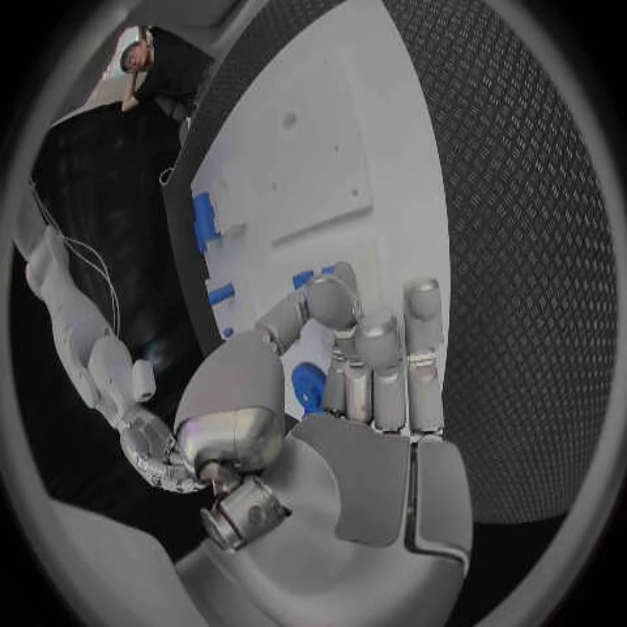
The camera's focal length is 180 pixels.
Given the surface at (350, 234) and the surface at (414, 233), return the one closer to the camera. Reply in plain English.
It looks like the surface at (414, 233) is nearer.
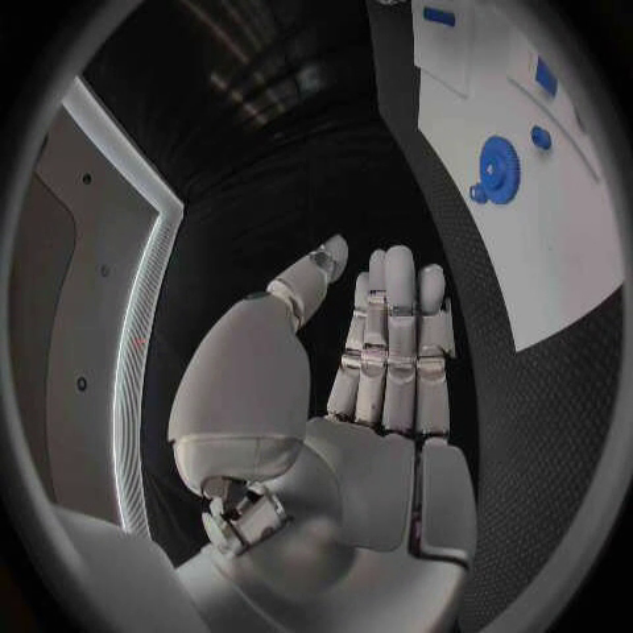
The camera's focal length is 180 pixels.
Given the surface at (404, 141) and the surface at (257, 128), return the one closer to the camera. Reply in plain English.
It looks like the surface at (404, 141) is nearer.
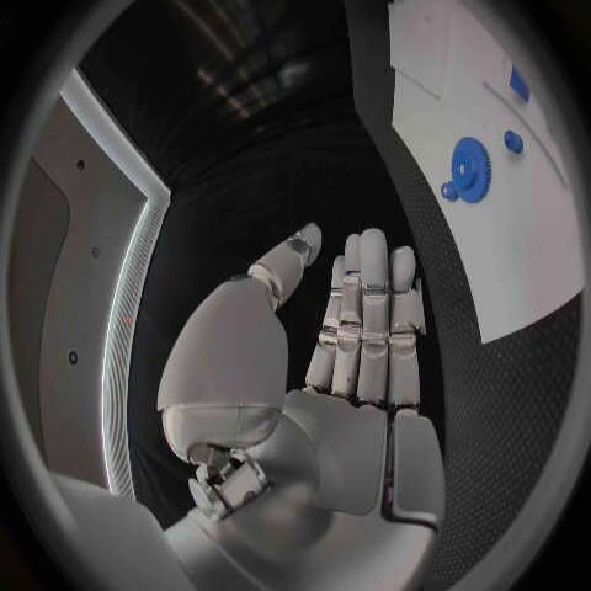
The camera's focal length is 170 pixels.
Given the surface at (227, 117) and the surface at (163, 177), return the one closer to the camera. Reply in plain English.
It looks like the surface at (227, 117) is nearer.
